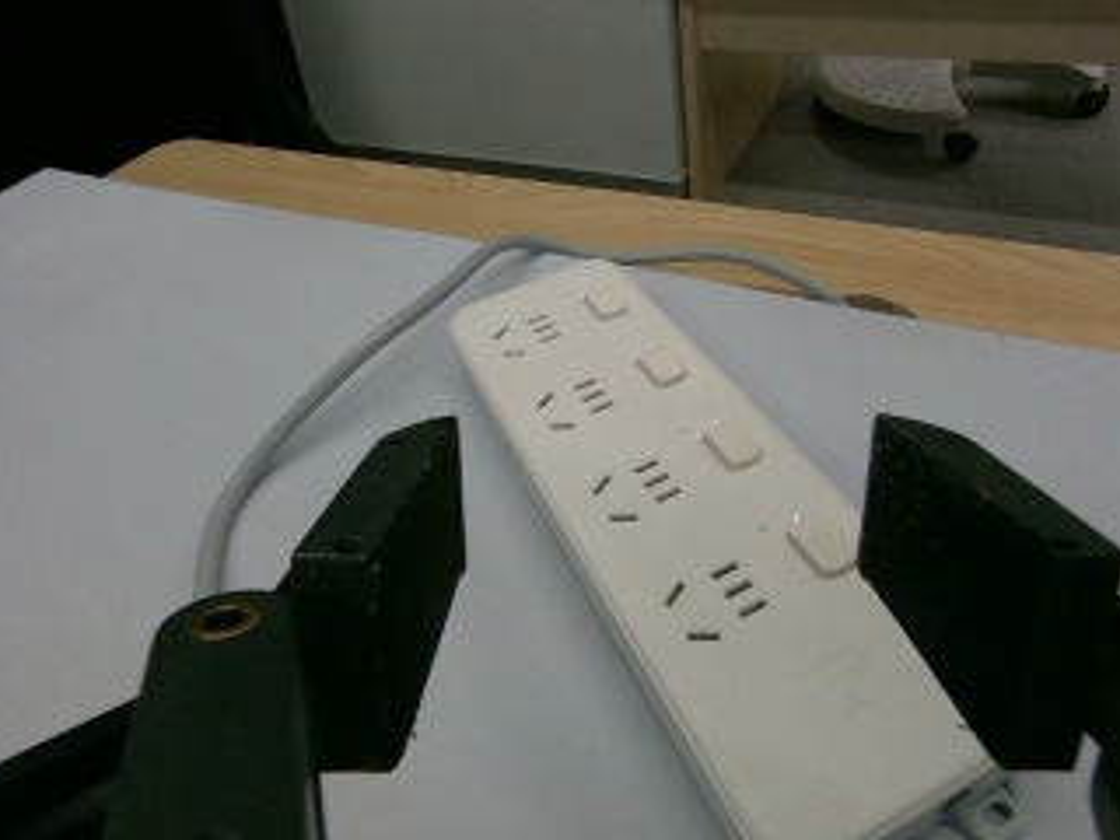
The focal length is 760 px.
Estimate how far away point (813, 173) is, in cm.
165.4
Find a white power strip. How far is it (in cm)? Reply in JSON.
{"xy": [705, 523], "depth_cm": 20.3}
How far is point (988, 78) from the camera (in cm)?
174.8
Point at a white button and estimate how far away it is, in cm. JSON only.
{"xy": [824, 544], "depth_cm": 19.2}
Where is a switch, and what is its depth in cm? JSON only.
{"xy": [656, 358], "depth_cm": 25.2}
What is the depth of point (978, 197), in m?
1.504
